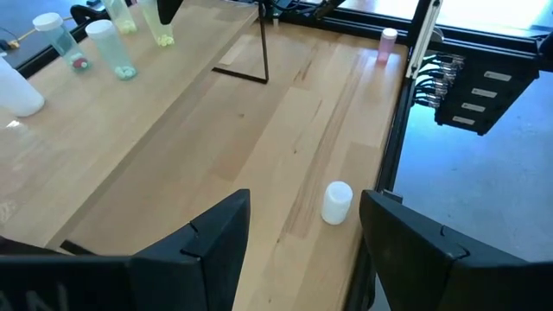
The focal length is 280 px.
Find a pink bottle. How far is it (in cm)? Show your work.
Pixel: (389, 37)
Edges: (381, 62), (391, 28)
Size in the image = √((391 - 381)² + (62 - 28)²) = 35 px
True size ≈ 6.5 cm
Distance from the camera = focal length · true size / size in the image = 280 · 6.5 / 35 = 52.0 cm
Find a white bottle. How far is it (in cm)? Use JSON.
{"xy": [22, 99], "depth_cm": 28.9}
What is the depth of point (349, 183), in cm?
40.6
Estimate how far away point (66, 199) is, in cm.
23.9
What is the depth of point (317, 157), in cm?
43.3
